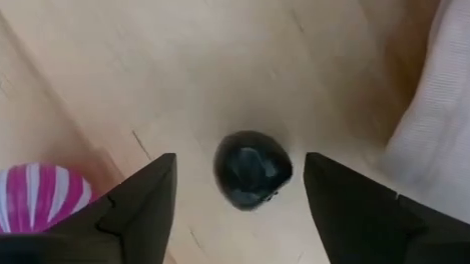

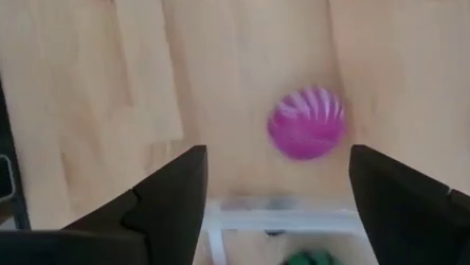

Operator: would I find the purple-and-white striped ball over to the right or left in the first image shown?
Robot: left
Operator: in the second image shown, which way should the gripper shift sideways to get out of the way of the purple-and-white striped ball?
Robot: left
